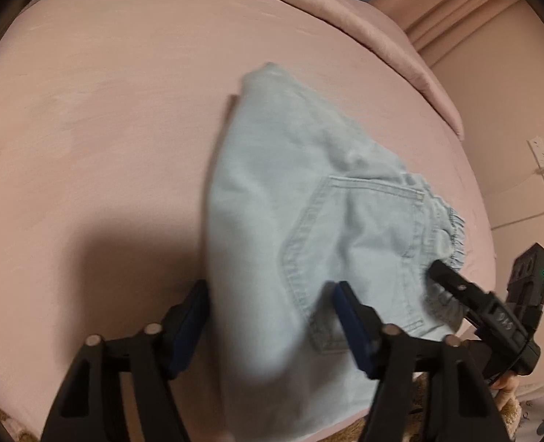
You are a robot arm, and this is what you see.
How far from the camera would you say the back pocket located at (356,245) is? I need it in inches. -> 5.0 inches
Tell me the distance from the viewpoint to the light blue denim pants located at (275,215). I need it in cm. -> 11.2 centimetres
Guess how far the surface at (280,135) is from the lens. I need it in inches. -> 4.8 inches
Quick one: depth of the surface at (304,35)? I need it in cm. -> 28.0 centimetres
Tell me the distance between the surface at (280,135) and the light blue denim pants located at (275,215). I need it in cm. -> 4.8 centimetres
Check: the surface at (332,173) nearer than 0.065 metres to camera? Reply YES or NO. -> NO
